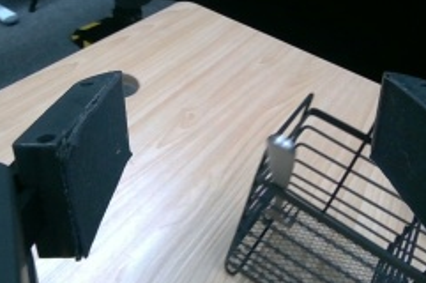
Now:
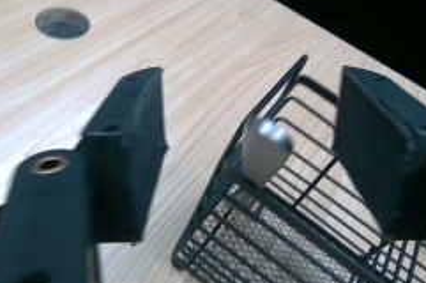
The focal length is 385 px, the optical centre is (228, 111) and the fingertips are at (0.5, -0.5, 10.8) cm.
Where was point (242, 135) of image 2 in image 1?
[268, 153]
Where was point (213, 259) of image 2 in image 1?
[262, 258]
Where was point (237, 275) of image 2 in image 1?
[283, 270]
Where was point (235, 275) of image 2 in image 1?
[282, 270]
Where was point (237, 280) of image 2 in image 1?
[285, 275]
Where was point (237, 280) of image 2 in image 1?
[285, 275]
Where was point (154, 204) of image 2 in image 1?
[207, 223]
